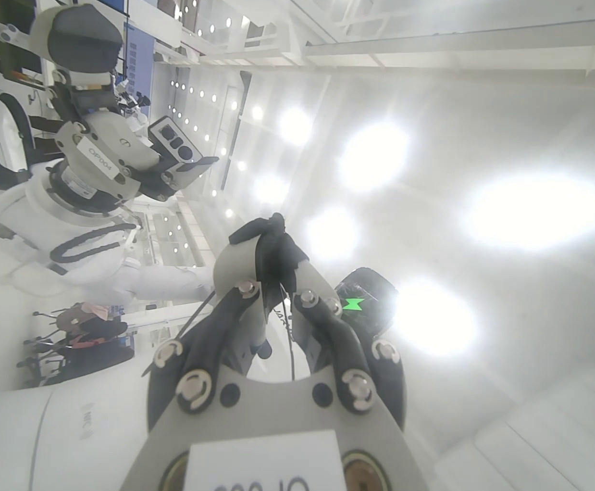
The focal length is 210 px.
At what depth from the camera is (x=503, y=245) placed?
276.2 cm

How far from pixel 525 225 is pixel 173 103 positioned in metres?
8.607

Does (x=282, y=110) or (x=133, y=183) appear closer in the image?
(x=133, y=183)

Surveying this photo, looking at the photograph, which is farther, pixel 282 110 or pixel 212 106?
pixel 212 106

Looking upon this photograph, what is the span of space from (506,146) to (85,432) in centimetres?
382.2

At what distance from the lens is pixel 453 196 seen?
2992mm

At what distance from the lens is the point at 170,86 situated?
20.167ft

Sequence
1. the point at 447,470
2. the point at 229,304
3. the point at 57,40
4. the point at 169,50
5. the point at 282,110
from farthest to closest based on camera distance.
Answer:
the point at 169,50
the point at 282,110
the point at 447,470
the point at 57,40
the point at 229,304

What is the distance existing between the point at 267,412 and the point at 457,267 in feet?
12.167

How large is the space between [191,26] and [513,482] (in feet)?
34.456

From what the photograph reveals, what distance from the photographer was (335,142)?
4012mm

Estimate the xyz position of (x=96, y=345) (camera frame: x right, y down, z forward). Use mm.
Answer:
(-3142, 1554, 3124)

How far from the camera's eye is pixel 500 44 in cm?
245.0

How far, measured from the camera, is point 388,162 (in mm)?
3470

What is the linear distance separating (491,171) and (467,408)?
3.131 metres

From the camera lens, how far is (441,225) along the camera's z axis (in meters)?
3.113

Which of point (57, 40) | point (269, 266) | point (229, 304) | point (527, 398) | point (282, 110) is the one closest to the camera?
point (229, 304)

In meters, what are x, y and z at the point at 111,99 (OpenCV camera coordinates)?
(-0.169, -0.132, 0.179)

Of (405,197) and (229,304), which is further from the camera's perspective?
(405,197)

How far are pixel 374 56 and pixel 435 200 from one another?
96.29 inches

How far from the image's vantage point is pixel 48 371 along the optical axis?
293.0cm

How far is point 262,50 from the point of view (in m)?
4.853

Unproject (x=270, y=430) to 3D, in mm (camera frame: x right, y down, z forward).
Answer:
(-7, 47, 55)
